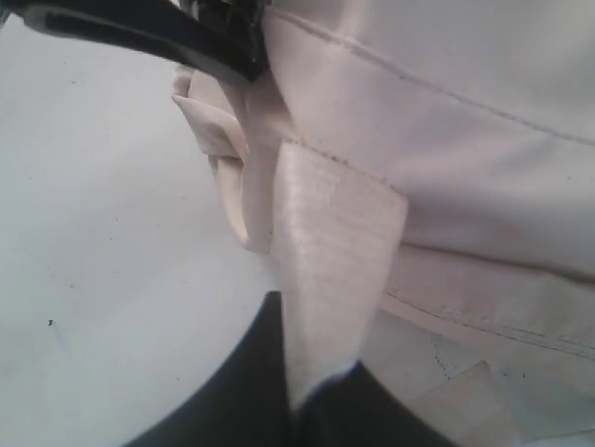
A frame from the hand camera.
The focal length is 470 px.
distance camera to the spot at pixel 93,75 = 31.7 cm.
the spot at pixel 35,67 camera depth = 32.1 cm.
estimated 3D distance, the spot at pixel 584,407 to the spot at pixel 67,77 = 35.9 cm.
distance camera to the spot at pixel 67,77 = 31.8 cm.
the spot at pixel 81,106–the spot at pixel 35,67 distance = 4.7 cm.
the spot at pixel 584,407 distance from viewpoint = 23.8 cm.
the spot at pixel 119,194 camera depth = 29.6 cm.
